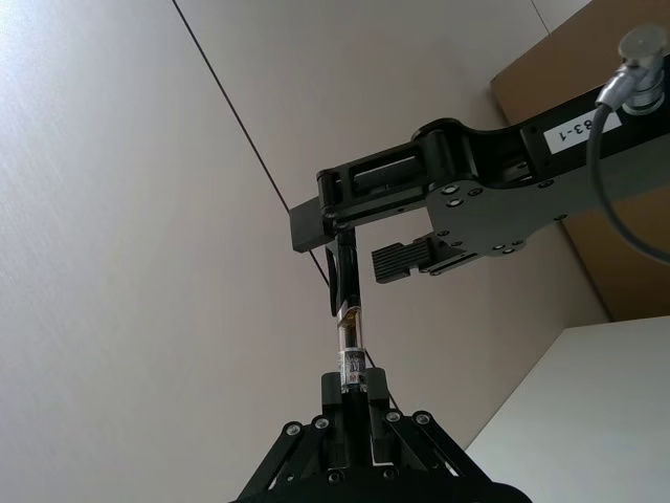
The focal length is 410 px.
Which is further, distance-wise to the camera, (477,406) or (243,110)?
(477,406)

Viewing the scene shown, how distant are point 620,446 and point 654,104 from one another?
508 millimetres

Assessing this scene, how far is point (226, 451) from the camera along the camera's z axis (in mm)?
453

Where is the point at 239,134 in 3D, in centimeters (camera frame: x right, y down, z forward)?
(-13.6, -15.4, 57.4)

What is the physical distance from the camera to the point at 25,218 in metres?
0.423

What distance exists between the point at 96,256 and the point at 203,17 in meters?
0.378

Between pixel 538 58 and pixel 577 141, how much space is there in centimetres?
77.0

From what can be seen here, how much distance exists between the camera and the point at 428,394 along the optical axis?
611 mm

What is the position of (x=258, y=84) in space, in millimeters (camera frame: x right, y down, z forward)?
(-116, -238, 609)

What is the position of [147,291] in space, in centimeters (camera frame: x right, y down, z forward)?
(-21.3, 5.2, 46.1)

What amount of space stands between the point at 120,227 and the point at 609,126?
47.2cm

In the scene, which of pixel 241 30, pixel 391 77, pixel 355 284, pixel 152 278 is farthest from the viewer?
pixel 391 77

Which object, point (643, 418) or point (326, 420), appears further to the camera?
point (643, 418)

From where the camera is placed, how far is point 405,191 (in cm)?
15.2

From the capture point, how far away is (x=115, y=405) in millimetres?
415

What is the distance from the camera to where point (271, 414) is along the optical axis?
489 millimetres

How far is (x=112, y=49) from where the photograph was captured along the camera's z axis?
516mm

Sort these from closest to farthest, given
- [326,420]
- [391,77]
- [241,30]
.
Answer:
[326,420] → [241,30] → [391,77]

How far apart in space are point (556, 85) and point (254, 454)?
0.799 meters

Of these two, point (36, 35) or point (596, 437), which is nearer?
point (36, 35)

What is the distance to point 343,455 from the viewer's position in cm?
14.7

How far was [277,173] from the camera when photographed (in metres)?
0.589

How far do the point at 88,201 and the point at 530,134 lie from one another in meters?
0.464
